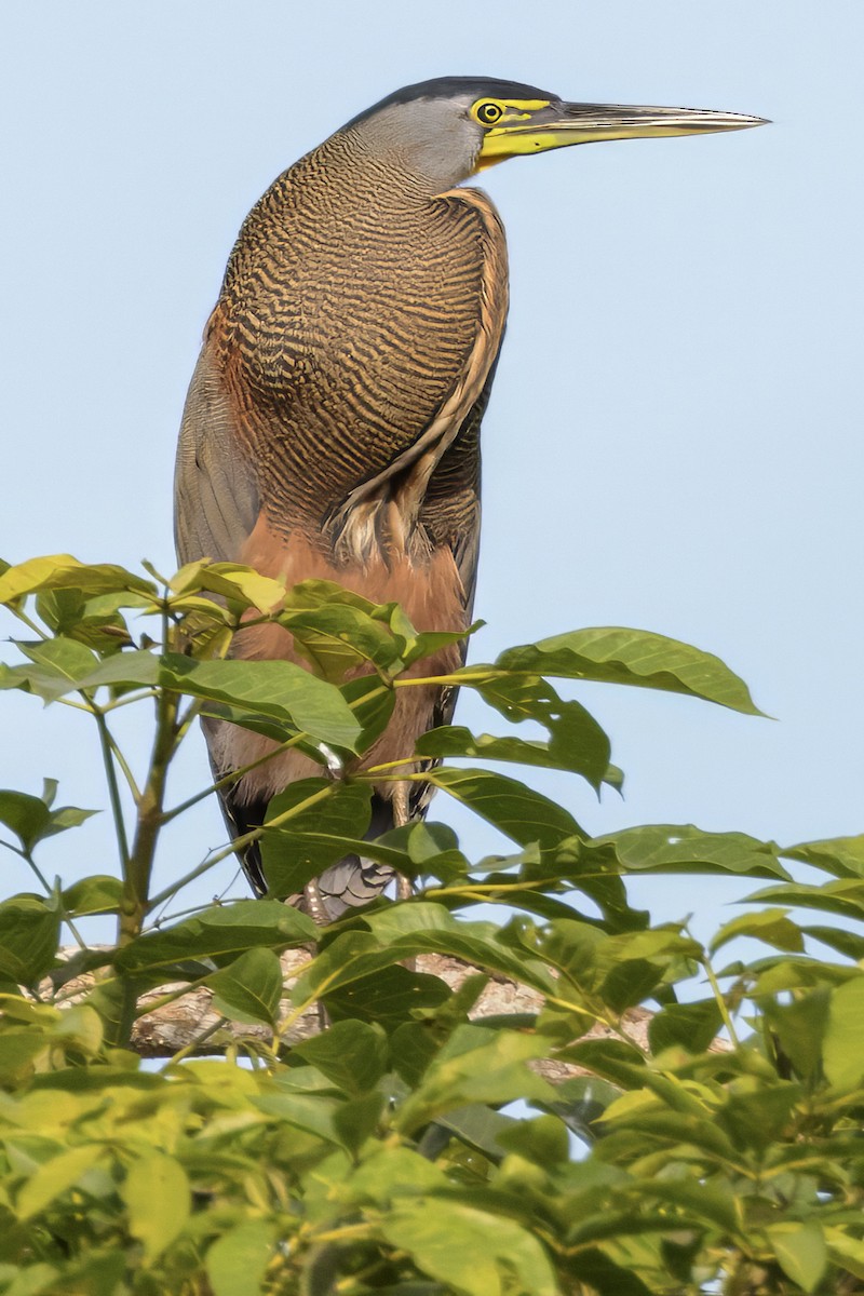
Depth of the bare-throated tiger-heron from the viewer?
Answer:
1.32 m from the camera.
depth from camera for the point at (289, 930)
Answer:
0.70 m from the camera.
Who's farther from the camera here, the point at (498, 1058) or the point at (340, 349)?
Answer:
The point at (340, 349) lies farther out.
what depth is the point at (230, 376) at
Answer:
1.35 m or so.
